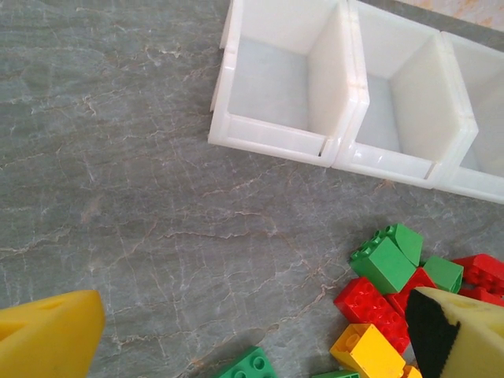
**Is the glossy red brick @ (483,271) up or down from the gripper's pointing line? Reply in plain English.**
For pointing at the glossy red brick @ (483,271), the required vertical shift in the end effector's frame is down.

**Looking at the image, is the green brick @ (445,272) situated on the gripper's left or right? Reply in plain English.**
The green brick @ (445,272) lies to the gripper's right.

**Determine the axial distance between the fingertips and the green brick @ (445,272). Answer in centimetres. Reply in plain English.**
Along where the gripper points, the separation between its tips and the green brick @ (445,272) is 15.7 centimetres.

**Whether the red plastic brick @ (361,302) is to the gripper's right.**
yes

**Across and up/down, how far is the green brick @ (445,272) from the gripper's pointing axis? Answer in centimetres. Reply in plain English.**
The in-plane displacement from the gripper axis to the green brick @ (445,272) amounts to 18.0 centimetres to the right and 12.1 centimetres down.

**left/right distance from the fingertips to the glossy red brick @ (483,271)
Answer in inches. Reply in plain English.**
The horizontal offset in the image from the tool tip to the glossy red brick @ (483,271) is 8.8 inches to the right.

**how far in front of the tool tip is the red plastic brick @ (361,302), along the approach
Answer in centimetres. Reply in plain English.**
Depth-wise, along the approach, the red plastic brick @ (361,302) lies in front of the fingers by 12.4 centimetres.

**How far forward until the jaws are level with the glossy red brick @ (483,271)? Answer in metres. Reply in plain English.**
The fingertips would draw level with the glossy red brick @ (483,271) after a forward move of 0.166 metres.

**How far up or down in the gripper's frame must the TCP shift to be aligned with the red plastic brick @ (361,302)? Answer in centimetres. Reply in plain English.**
The TCP, moving up or down in the gripper frame to center on the red plastic brick @ (361,302), needs to go 12.7 centimetres down.

